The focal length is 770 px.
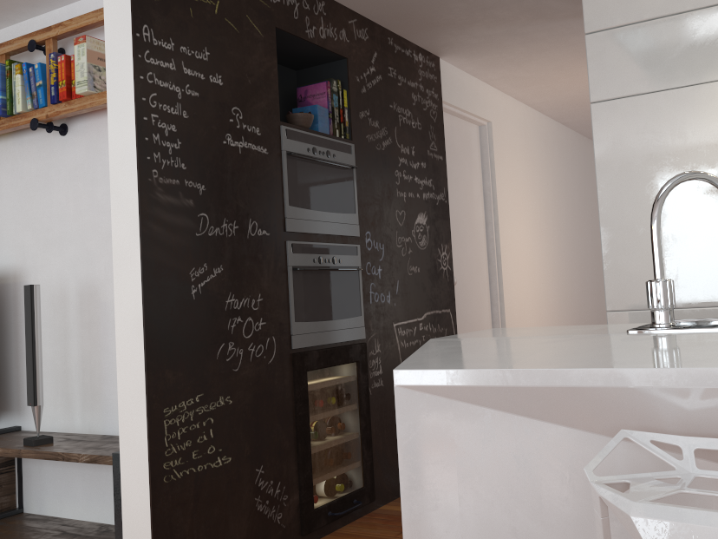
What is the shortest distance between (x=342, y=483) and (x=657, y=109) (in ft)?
7.05

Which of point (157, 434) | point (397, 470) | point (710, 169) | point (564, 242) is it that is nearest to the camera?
point (157, 434)

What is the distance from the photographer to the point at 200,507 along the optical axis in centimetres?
280

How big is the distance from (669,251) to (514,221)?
257 centimetres

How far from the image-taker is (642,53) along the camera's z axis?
3205 millimetres

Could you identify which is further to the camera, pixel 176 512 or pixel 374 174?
pixel 374 174

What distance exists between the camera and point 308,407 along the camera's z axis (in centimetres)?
335

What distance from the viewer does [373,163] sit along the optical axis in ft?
13.1

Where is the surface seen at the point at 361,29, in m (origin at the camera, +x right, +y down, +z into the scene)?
(0.01, -1.25, 3.98)

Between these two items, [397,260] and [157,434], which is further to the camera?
[397,260]

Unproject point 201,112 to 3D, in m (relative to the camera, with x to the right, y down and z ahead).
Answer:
(-0.60, -0.60, 2.93)

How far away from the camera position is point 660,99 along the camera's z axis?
3167 millimetres

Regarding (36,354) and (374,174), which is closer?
(36,354)

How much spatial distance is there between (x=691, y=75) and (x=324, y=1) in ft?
5.67

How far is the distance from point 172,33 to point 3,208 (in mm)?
1667

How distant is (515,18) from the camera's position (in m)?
4.15

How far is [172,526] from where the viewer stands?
8.80 ft

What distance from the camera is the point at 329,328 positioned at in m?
3.53

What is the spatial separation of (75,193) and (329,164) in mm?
1197

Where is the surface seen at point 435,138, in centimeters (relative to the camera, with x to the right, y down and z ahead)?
(47, -80, 464)

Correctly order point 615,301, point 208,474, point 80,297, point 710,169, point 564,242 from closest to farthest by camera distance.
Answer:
point 208,474 < point 710,169 < point 615,301 < point 80,297 < point 564,242

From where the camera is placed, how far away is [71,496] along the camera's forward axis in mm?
3657

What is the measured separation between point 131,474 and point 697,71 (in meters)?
2.67
